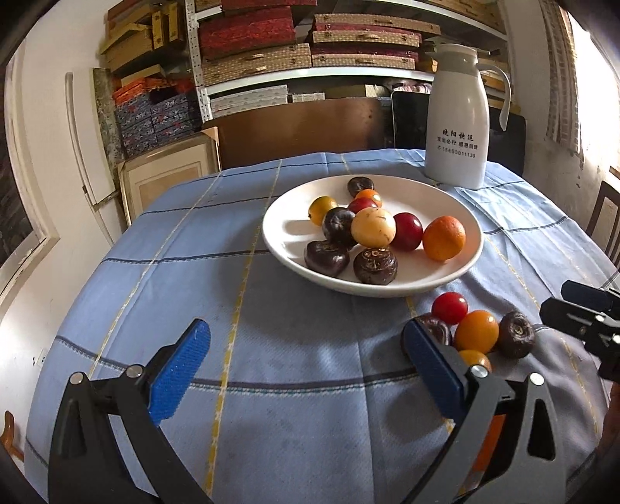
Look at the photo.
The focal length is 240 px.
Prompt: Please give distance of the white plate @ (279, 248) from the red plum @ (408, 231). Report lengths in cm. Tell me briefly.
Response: Somewhere around 13.1 centimeters.

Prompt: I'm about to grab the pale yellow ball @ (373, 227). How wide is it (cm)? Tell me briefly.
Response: About 4.3 centimeters, judging by the image.

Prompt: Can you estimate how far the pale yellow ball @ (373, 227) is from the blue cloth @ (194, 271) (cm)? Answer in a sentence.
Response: That's roughly 21.2 centimeters.

